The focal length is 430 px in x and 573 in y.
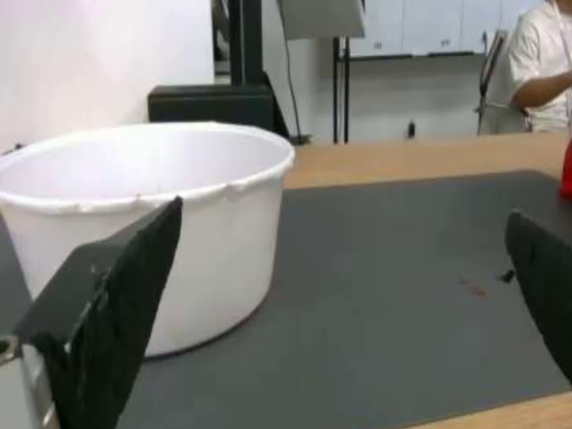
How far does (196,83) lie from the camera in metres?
0.799

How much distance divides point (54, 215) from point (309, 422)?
17.4 cm

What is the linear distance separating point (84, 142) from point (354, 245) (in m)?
0.278

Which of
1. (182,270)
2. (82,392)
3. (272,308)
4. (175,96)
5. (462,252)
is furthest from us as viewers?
(175,96)

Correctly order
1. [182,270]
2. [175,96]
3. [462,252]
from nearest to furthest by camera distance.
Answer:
[182,270] → [462,252] → [175,96]

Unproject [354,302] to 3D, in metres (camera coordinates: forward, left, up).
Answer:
(0.347, -0.058, -0.055)

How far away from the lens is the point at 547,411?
0.244 m

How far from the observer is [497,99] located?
2185mm

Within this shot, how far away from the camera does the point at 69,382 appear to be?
81 millimetres

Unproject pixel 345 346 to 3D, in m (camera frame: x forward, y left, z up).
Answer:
(0.301, -0.043, -0.071)

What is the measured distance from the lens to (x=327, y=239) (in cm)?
45.5

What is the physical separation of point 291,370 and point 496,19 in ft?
11.121

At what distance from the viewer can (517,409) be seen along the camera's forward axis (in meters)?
0.246

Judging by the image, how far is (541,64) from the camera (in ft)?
6.670

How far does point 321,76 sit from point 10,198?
2.887 metres

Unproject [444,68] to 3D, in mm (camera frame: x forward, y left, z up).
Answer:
(3182, -1213, 837)

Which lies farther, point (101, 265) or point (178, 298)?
point (178, 298)

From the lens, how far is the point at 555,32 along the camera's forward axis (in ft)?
6.751

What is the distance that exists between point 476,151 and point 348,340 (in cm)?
60.7

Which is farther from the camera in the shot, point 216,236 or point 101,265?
point 216,236

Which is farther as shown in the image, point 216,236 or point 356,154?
point 356,154

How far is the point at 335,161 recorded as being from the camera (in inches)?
29.40

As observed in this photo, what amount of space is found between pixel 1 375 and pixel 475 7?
346.2 centimetres
